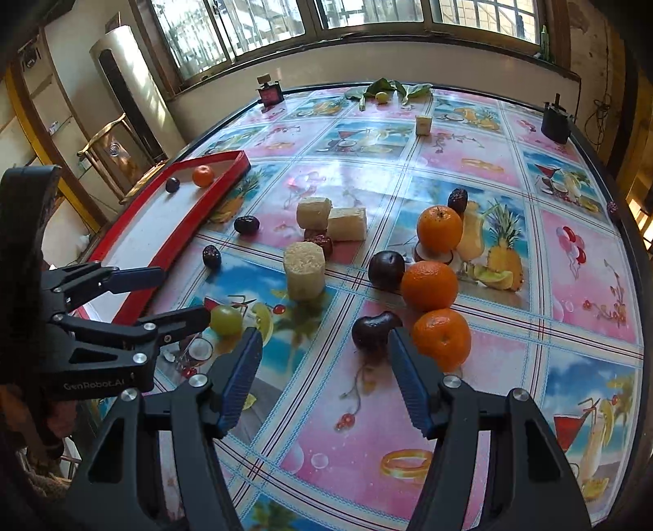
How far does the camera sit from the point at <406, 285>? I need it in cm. Close to 14.5 cm.
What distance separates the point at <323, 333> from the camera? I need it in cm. The camera is 16.4 cm from the point at <323, 333>.
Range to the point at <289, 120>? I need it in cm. It's 42.3 cm away.
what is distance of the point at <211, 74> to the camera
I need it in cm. The camera is 126.4 cm from the point at <211, 74>.
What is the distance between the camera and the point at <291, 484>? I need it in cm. The point at <291, 484> sits about 10.4 cm away.
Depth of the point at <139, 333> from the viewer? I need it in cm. About 10.0 cm.
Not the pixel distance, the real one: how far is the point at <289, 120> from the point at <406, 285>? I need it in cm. Estimated: 42.4 cm.
